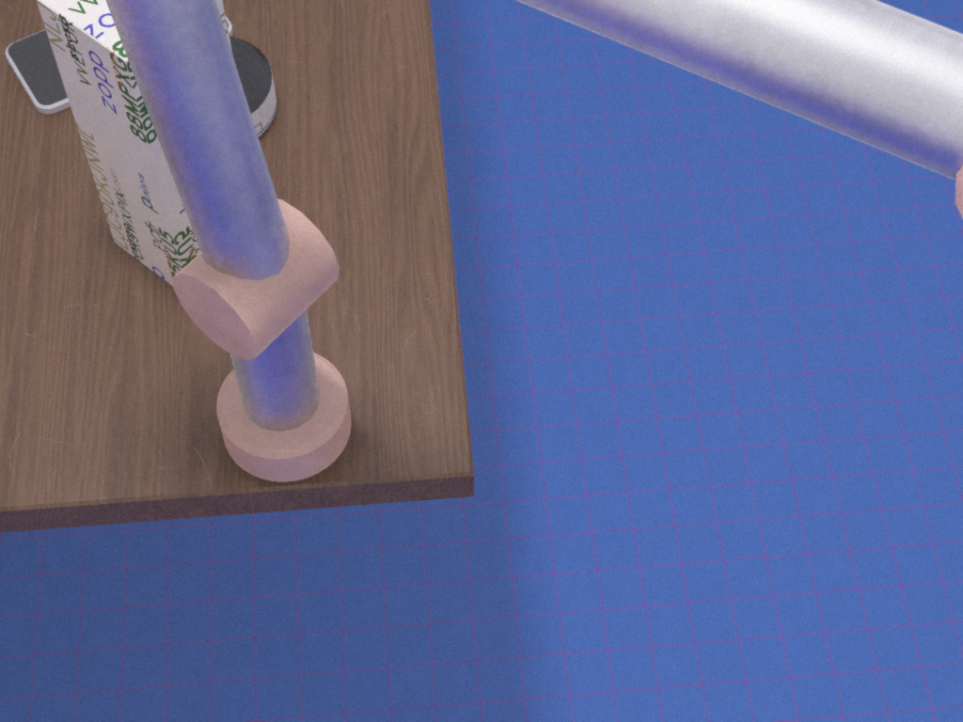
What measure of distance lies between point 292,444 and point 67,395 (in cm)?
15.9

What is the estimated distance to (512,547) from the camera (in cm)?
164.4

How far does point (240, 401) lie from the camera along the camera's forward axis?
92.5cm

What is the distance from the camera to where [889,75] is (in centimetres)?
51.6

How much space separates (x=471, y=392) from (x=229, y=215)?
3.281ft

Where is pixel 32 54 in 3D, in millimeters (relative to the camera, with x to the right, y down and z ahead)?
(-314, -214, 1112)

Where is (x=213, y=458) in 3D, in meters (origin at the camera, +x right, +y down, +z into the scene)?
(-0.159, 0.058, 0.945)

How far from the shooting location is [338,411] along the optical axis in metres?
0.92

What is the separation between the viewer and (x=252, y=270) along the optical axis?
790 mm

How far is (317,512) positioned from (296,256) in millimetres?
889

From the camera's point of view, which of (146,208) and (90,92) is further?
(146,208)

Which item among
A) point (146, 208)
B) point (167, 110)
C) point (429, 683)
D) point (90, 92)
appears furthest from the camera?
point (429, 683)

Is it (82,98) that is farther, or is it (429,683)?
(429,683)

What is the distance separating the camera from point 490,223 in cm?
187.5

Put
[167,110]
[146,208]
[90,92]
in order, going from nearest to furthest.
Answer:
[167,110] → [90,92] → [146,208]

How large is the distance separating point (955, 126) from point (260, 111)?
0.63 metres

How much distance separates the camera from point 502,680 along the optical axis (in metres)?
1.56

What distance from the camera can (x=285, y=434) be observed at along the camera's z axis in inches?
35.95

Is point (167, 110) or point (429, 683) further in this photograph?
point (429, 683)

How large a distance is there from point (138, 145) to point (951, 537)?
106.2 cm

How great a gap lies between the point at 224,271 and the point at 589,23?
301 millimetres

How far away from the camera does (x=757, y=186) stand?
190.4 cm

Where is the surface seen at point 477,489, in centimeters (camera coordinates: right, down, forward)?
(-0.4, 13.6, 168.1)
